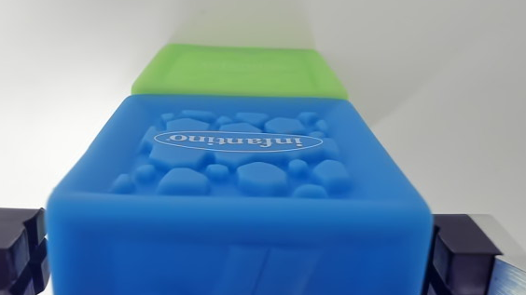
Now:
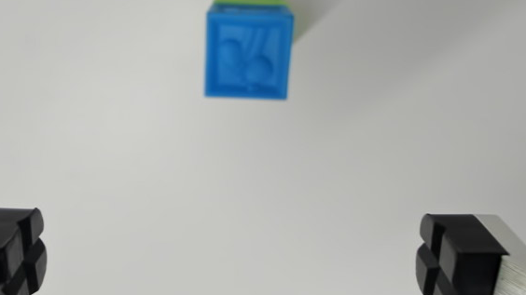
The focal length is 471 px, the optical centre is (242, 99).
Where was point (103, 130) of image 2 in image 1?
out of view
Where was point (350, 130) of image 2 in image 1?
out of view
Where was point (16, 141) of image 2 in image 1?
out of view
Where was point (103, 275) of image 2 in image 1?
out of view
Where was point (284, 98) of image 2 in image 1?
out of view
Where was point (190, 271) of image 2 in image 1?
out of view
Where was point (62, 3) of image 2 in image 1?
out of view
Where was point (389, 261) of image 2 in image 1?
out of view
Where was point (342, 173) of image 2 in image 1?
out of view
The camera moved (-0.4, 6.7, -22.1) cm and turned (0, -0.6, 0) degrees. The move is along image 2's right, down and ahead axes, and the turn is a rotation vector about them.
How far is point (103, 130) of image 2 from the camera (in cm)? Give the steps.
Same point in image 1: out of view, so can't triangulate
Estimated depth ≈ 42.1 cm
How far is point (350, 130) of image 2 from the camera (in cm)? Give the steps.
Same point in image 1: out of view, so can't triangulate
Estimated depth ≈ 41.8 cm
